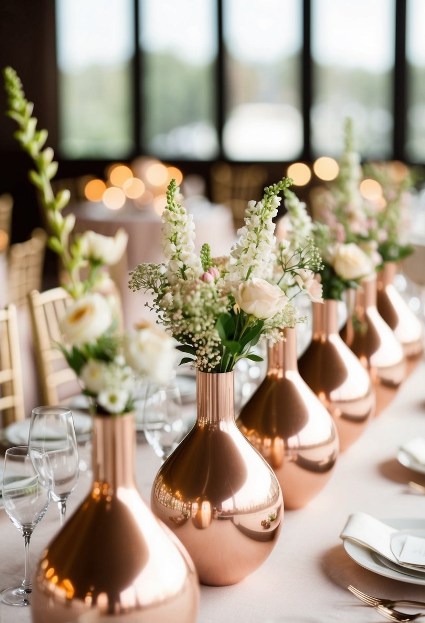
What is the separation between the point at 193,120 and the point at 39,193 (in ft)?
6.83

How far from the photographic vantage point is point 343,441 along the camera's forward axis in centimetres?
160

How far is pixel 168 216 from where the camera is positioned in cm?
107

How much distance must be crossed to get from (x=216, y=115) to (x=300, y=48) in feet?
4.09

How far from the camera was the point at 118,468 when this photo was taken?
35.0 inches

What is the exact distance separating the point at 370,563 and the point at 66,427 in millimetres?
519

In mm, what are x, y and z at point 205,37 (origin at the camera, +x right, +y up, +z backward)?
(-78, 3265, -9130)

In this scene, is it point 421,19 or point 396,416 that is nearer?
point 396,416

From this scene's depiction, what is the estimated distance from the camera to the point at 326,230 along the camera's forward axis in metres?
1.68

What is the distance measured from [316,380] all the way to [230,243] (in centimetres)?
493

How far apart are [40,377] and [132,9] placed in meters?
7.79

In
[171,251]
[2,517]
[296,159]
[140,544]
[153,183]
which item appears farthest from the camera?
[296,159]

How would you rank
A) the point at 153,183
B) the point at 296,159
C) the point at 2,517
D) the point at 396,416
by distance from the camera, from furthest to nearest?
1. the point at 296,159
2. the point at 153,183
3. the point at 396,416
4. the point at 2,517

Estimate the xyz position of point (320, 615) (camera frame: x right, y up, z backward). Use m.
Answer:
(0.15, -0.42, -1.04)

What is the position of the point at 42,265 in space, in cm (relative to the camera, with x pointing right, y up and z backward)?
(-197, 53, -891)

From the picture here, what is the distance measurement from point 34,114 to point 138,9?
5.93 ft

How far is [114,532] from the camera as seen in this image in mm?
882

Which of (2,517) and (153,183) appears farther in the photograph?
(153,183)

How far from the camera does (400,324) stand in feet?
6.83

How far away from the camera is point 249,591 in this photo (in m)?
1.11

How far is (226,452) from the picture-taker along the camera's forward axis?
1097 mm

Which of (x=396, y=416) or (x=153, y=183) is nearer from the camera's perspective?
(x=396, y=416)

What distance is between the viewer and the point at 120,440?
873mm
